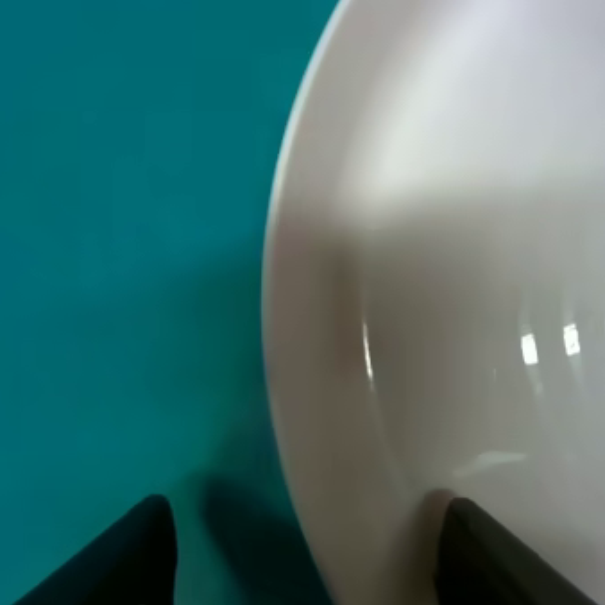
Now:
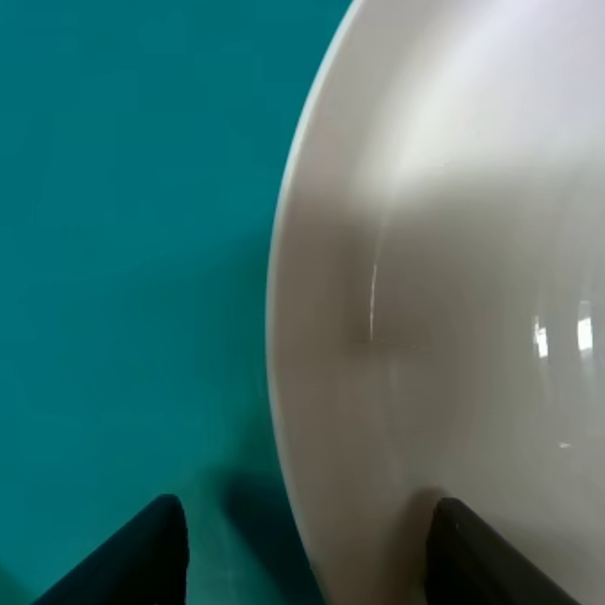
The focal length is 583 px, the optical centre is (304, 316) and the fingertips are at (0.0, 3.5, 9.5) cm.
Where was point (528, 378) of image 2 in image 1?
[517, 384]
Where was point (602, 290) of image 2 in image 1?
[580, 299]
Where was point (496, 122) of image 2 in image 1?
[462, 148]
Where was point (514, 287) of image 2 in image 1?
[492, 301]
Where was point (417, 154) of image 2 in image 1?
[394, 174]
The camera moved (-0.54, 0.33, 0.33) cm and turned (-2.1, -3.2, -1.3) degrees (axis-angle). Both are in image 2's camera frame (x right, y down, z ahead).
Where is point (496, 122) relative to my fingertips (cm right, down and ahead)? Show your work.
Match in image 1: (462, 148)
Lens distortion: small
Without the rotation = (462, 148) rotated by (2.1, 3.2, 1.3) degrees = (504, 126)
Parallax in x = 504 - 496 = 8 px, too small to triangulate
Depth by eye ≈ 9.5 cm
Right of the camera = (x - centre x) · depth / focal length = (496 - 304) · 9.5 / 583 = 3.1 cm
Down from the camera = (y - centre y) · depth / focal length = (122 - 316) · 9.5 / 583 = -3.2 cm
Offset = (right, down, depth) - fingertips = (3.1, -3.2, 9.5) - (0.0, 3.5, 9.5) = (3.1, -6.7, 0.0) cm
Between the fingers? no
